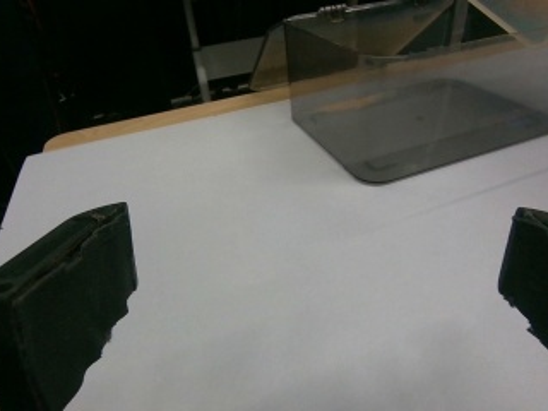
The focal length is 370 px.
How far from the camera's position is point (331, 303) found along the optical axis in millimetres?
207

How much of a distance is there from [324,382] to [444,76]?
21.2 centimetres

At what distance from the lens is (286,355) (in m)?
0.18

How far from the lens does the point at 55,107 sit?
4.441 feet

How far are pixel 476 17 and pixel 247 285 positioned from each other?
39.8 cm

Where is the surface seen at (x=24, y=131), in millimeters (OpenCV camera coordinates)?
(-876, -263, 1320)

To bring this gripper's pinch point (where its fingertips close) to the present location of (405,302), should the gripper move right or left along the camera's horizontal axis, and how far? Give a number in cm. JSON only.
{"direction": "right", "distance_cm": 6.0}

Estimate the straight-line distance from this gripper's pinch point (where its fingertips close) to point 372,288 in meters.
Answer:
0.12

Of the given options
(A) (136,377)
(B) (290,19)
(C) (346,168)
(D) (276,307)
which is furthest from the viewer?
(B) (290,19)

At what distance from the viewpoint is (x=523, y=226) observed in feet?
0.26

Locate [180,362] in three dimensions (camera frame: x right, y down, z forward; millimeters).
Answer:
(-47, 79, 187)

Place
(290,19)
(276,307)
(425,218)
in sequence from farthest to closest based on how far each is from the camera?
1. (290,19)
2. (425,218)
3. (276,307)

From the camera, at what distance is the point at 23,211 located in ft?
1.01

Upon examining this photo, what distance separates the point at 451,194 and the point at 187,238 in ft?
0.65

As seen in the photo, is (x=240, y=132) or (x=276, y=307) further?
(x=240, y=132)

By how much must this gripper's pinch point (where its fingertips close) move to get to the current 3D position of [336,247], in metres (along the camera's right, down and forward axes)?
(0.029, 0.020, 0.129)

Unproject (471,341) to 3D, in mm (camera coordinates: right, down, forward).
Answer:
(98, 67, 181)

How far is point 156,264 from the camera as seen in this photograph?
245mm

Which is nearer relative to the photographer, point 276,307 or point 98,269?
point 98,269

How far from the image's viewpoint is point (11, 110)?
127.5 cm

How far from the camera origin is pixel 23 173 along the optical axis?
36.3 centimetres

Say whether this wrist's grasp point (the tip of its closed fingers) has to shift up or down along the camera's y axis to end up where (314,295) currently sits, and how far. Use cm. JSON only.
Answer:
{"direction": "down", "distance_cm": 4.4}

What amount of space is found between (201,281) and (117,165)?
7.35 inches

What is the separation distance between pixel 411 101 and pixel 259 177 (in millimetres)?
134

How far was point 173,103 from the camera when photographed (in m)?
1.77

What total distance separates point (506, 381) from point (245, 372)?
0.12 m

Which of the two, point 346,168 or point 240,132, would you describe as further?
point 240,132
